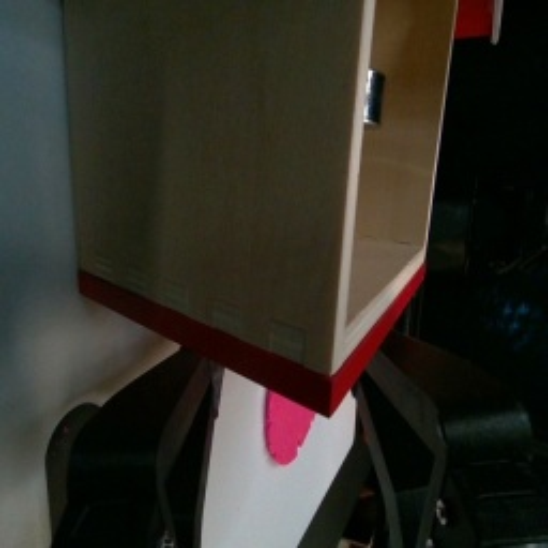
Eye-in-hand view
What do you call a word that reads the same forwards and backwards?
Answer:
A word that reads the same forwards and backwards is called a palindrome.
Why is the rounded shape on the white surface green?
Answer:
It isn't green; the rounded shape on the white surface is bright pink.
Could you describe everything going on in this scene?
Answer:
An open-fronted wooden box with a red bottom edge fills the upper part of a dimly lit view, with a small shiny metallic piece visible on its inside. Below it are black gripper parts on both sides and a white surface with a bright pink, rounded shape on it. The left side is a pale bluish-grey surface, while the right side fades into darkness.
How far off is the pale wooden box near (215, 150) from whoever took this picture (mm)?
Answer:
67 mm
distance from camera to point (131, 527) (mm)?
Answer:
67 mm
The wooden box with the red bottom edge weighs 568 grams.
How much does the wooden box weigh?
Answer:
The wooden box weighs 568 grams.
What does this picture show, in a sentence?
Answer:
It shows a gripper's view of a wooden, red-edged open box above a white surface with a bright pink shape on it, in dim light.
